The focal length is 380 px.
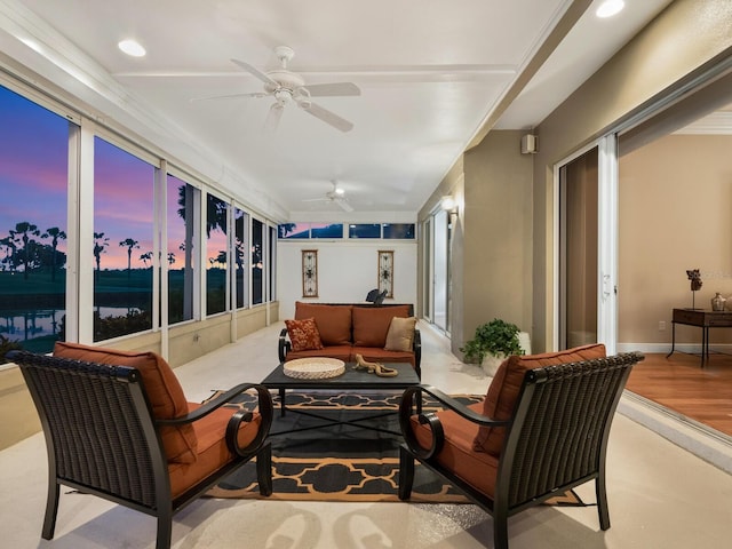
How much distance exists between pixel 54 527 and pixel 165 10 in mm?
3082

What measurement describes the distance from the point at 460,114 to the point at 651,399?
331 cm

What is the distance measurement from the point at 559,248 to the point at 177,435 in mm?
4539

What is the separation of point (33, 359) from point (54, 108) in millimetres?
2624

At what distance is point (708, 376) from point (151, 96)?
21.0ft

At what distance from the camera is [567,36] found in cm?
305

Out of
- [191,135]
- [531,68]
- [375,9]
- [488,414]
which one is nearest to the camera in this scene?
[488,414]

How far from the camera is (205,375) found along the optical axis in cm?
458

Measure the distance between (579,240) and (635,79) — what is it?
1.73 meters

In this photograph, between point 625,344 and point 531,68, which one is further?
point 625,344

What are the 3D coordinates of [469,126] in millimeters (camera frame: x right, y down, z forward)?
(1225, -1753, 4488)

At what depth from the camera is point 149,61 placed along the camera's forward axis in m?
3.18

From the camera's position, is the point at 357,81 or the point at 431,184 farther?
the point at 431,184

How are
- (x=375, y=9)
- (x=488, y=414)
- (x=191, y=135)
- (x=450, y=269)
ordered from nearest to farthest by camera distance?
(x=488, y=414), (x=375, y=9), (x=191, y=135), (x=450, y=269)

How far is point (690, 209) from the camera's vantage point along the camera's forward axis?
15.9 ft

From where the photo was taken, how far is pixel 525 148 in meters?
5.00

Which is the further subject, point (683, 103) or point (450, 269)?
point (450, 269)

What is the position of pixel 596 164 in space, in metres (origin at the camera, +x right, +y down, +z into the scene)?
(2.40, -1.15, 3.94)

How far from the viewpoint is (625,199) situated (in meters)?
4.85

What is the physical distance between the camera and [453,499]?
207 cm

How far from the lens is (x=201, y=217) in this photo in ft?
19.0

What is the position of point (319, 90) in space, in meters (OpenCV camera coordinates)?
(-0.35, -1.40, 2.89)

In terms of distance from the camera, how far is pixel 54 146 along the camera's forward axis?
325 centimetres
